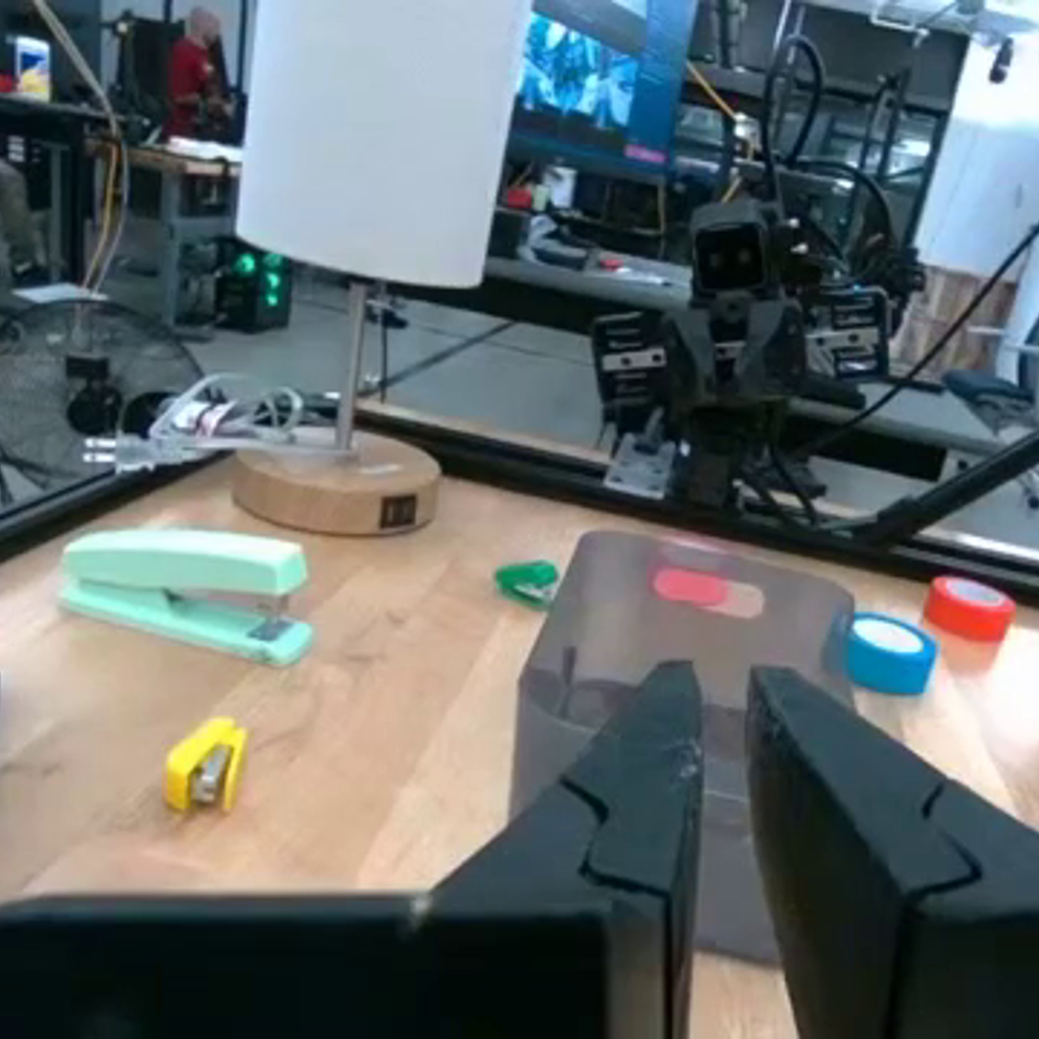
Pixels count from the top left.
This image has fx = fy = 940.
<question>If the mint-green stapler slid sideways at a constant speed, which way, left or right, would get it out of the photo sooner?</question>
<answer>left</answer>
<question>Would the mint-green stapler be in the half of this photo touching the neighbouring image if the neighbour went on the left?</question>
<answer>yes</answer>
